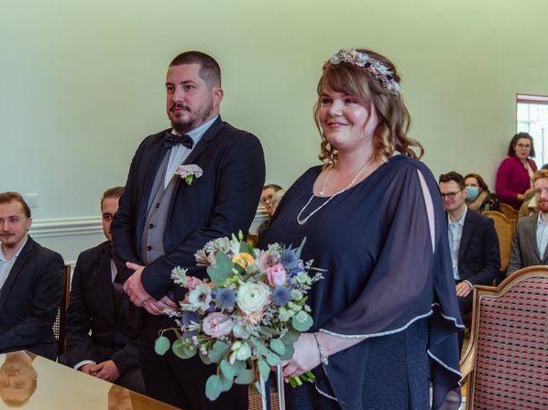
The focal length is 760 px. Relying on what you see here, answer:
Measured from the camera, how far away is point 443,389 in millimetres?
2128

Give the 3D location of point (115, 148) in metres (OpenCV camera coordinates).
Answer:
(-1.24, -0.44, 5.93)

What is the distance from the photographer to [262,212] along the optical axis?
272 inches

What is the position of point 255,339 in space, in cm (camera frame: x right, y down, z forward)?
(-4, 29, 162)

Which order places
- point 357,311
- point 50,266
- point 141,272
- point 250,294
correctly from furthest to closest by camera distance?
1. point 50,266
2. point 141,272
3. point 357,311
4. point 250,294

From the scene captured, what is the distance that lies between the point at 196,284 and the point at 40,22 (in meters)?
4.32

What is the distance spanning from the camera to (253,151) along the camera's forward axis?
9.08 feet

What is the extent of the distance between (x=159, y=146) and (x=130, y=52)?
11.0ft

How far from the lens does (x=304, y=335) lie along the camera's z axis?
1.89 meters

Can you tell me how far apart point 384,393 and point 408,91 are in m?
7.02

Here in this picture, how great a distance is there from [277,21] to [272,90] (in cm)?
66

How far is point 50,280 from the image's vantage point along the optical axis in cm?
389

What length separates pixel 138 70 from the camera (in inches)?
239

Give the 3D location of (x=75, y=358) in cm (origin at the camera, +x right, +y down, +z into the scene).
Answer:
(-93, 72, 355)

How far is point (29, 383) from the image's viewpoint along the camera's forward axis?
2.26 meters

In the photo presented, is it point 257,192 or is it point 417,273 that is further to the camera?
point 257,192

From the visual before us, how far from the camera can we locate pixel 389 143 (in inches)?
81.2

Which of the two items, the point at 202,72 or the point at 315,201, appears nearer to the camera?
the point at 315,201

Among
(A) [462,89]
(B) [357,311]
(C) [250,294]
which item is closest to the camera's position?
(C) [250,294]

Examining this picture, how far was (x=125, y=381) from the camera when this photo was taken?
3.46 m

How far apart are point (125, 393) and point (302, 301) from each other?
724 mm

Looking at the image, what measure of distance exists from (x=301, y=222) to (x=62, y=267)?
7.31 feet

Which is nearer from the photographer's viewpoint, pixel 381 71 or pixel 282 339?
pixel 282 339
